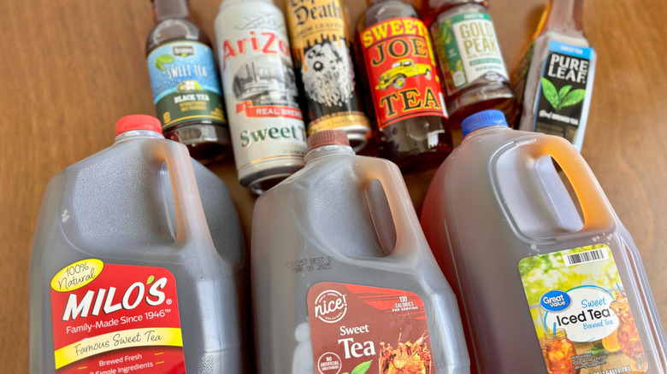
### the red and yellow label seen at (401,71), width
Report lengths in inches. Just the number.
2.6

### The bottle cap seen at (138,124) — how long is it, in inches? Just the number.
1.5

### What's the end-to-end length of the red and yellow label seen at (401,71), in inches? Just the number.
3.8

### Report the longest visible dimension of the jug cap seen at (483,120). Report lengths in inches. Just the number.
1.6

